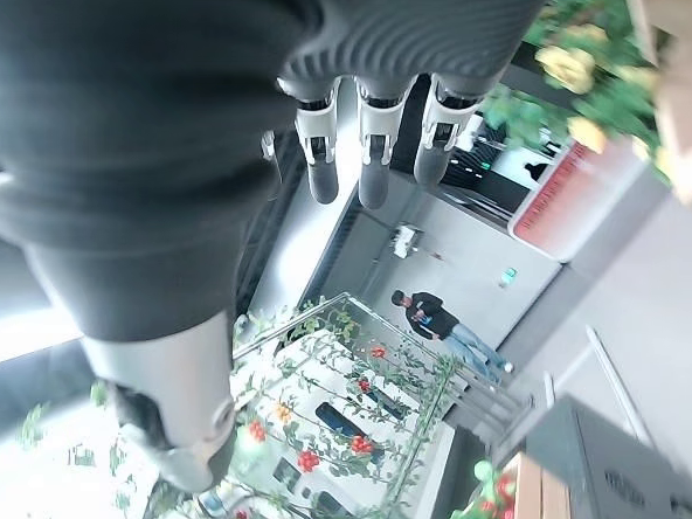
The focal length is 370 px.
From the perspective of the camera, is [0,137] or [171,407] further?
[171,407]

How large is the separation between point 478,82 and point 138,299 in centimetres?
10.9

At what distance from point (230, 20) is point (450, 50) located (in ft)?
0.17

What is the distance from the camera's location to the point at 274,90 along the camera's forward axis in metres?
0.07

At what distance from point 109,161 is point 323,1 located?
0.04m

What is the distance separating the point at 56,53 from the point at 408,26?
0.06 m

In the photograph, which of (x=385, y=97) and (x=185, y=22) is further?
(x=385, y=97)

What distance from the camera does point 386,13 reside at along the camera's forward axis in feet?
0.23

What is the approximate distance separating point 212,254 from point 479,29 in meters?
0.07

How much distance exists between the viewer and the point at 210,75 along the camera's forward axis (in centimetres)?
5.6

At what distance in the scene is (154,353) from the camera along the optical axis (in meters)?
0.08

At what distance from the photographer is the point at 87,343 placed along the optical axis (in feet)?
0.26

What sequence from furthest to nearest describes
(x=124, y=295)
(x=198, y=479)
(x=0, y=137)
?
(x=198, y=479), (x=124, y=295), (x=0, y=137)

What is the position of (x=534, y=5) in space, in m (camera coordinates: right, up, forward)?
(0.042, 0.057, 0.088)

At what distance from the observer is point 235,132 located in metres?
0.06

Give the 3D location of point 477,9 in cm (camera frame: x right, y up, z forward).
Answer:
(2.5, 4.9, 7.6)

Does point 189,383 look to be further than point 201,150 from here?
Yes

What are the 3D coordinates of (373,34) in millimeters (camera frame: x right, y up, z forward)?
(5, 44, 76)

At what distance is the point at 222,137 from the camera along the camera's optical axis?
61mm

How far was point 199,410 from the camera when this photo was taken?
0.10 m

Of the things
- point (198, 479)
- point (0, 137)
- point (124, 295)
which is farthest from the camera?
point (198, 479)

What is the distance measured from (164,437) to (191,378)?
0.068 feet

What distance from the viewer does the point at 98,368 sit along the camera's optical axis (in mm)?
83
